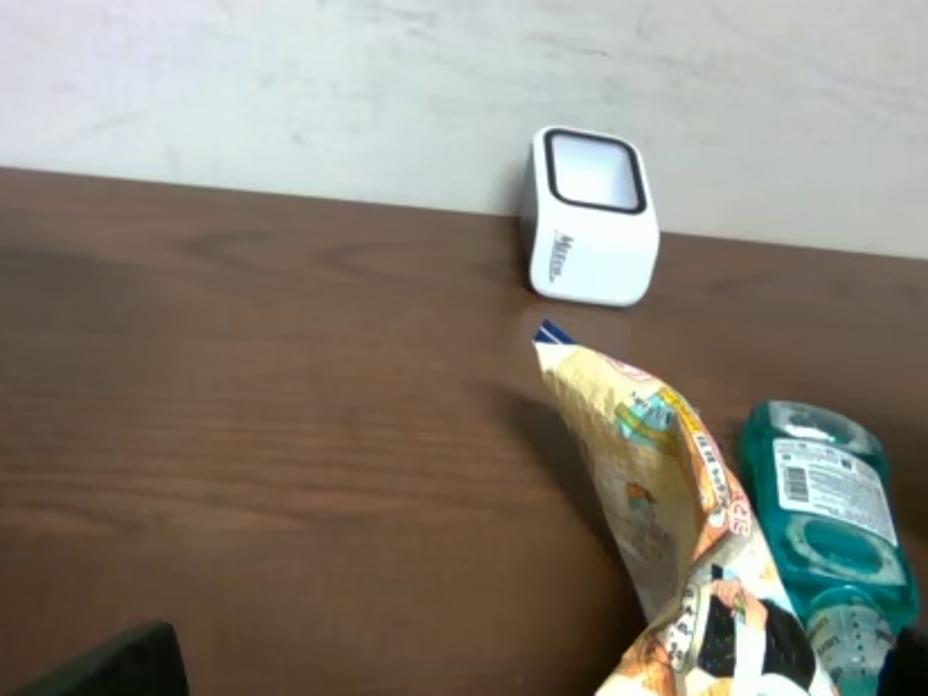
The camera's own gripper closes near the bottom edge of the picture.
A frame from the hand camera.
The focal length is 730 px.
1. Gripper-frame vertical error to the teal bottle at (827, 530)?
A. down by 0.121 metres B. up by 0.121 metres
A. down by 0.121 metres
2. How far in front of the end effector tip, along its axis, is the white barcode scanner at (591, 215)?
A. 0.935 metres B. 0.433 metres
B. 0.433 metres
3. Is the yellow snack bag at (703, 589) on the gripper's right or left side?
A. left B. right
B. right
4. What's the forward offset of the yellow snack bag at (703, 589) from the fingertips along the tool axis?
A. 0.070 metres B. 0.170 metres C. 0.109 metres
C. 0.109 metres
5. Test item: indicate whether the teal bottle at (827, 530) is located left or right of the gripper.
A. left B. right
B. right
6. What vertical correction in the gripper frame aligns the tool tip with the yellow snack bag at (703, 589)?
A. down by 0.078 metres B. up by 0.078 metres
A. down by 0.078 metres
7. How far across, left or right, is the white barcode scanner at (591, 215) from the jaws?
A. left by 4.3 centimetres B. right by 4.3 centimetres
B. right by 4.3 centimetres
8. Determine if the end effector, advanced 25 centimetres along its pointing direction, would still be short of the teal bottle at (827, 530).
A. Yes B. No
B. No
